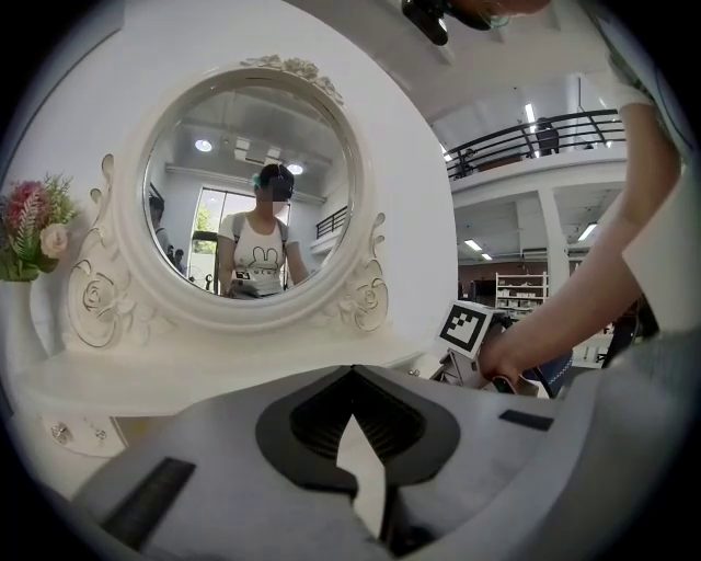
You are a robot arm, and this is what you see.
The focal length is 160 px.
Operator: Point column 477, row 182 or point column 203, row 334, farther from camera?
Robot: point column 477, row 182
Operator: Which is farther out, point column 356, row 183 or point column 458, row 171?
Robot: point column 458, row 171
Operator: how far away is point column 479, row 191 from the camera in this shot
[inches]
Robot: 83.8 inches
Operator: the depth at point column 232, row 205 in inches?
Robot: 10.2 inches
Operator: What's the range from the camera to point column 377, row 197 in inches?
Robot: 16.5 inches
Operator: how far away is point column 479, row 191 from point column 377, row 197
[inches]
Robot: 116.2 inches
